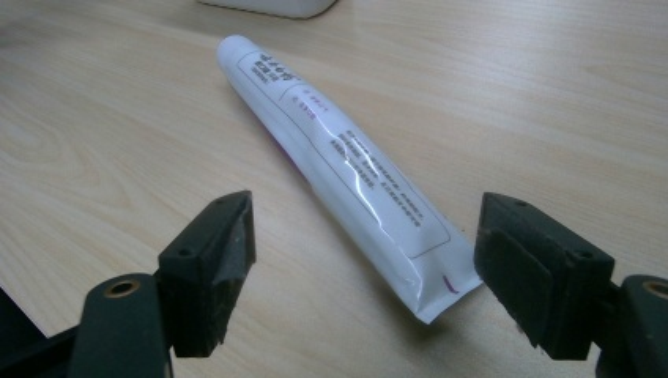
### What gripper opening do I need for the toothpaste tube, in millimetres?
Roughly 31 millimetres

### I'd like the distance from the camera to the toothpaste tube. [millimetres]
Roughly 136 millimetres

